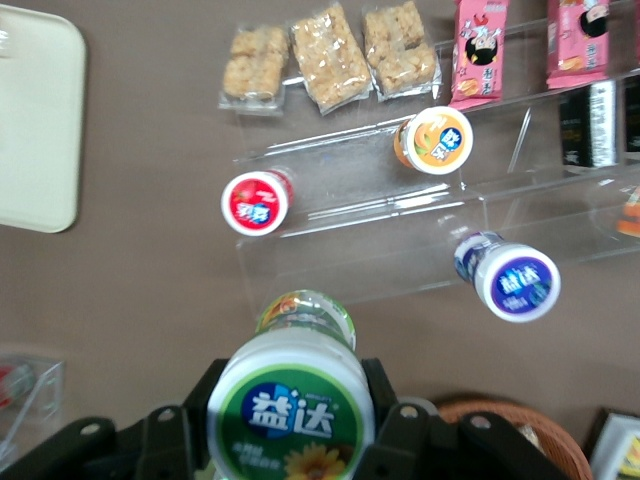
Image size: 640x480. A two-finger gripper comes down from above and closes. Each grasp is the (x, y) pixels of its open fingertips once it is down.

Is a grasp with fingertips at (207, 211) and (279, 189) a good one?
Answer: No

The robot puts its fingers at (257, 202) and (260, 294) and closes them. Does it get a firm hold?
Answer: No

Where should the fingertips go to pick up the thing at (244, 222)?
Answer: [[241, 164], [280, 237]]

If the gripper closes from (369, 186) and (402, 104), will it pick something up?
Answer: No

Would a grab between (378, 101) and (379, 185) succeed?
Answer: No

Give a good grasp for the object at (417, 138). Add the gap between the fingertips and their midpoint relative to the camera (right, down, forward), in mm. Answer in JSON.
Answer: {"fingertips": [[423, 99], [437, 185]], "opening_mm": 76, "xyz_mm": [94, -87, 343]}

